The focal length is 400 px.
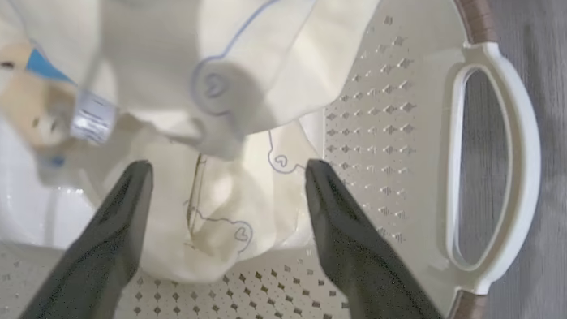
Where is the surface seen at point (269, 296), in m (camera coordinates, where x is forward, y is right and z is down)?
(0.250, -0.009, 0.083)

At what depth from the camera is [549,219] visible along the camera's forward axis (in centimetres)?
41.2

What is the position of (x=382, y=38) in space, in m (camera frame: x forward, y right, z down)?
(0.203, 0.050, -0.061)

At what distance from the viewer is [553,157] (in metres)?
0.411

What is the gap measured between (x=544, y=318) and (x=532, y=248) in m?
0.068

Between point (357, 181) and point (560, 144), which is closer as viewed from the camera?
point (357, 181)

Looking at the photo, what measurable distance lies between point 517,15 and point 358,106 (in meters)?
0.262

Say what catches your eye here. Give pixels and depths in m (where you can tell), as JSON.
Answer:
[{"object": "clothes", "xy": [169, 8]}, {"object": "basket", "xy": [388, 97], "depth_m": 0.211}]

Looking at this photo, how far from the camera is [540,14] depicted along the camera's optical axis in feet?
1.308

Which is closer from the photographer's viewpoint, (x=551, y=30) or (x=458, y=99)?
(x=458, y=99)

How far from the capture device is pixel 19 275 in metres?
0.240

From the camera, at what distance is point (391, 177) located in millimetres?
213

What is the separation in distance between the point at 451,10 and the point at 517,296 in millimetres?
332

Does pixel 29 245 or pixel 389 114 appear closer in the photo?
pixel 389 114

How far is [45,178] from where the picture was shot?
10.44 inches

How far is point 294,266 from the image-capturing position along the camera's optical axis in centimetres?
27.3

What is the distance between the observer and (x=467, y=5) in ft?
0.535

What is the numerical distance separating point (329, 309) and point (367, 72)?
133mm
